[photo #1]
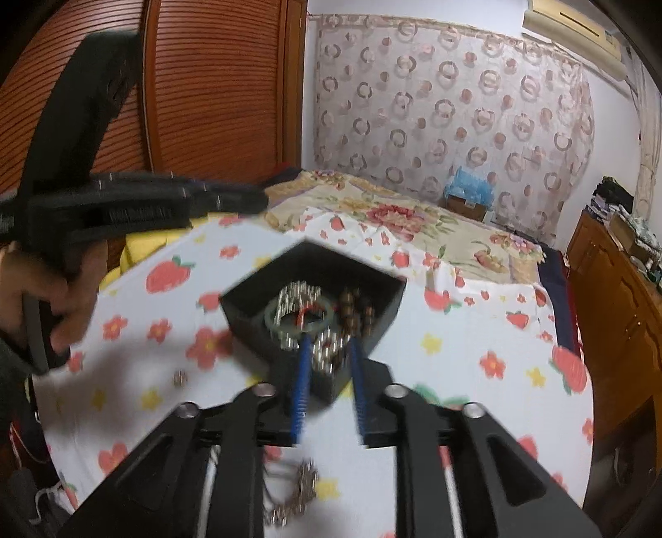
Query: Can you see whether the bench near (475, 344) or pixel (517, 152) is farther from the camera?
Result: Pixel (517, 152)
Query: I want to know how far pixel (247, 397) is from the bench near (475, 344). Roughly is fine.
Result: Approximately 26 cm
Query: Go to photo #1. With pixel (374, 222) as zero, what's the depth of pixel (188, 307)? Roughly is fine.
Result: Approximately -78 cm
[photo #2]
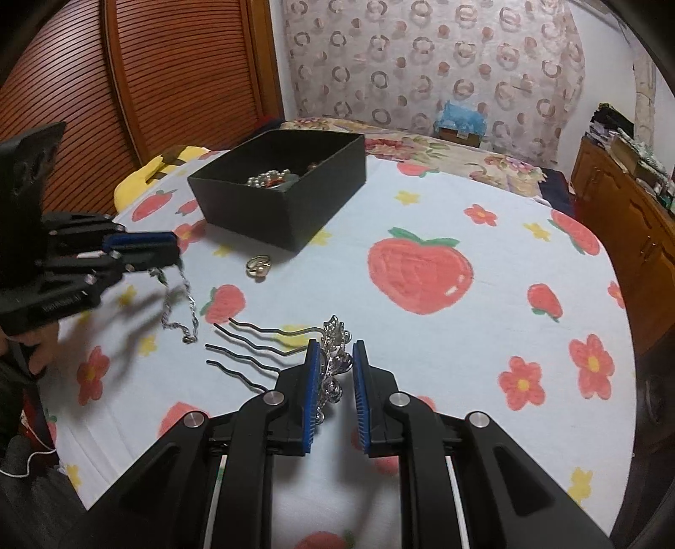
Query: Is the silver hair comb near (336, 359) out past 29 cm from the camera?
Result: No
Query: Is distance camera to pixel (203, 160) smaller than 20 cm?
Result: No
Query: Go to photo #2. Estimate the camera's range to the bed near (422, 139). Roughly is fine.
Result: Approximately 109 cm
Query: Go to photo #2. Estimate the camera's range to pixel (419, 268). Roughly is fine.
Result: Approximately 18 cm
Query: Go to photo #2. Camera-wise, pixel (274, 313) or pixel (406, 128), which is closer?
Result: Pixel (274, 313)
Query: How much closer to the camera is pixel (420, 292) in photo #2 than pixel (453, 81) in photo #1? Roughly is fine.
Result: 109 cm
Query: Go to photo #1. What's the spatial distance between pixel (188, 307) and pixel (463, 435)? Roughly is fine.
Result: Approximately 31 cm
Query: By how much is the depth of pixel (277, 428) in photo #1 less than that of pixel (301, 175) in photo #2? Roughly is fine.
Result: 22 cm
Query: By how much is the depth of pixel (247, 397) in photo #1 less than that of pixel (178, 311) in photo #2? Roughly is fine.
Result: 10 cm
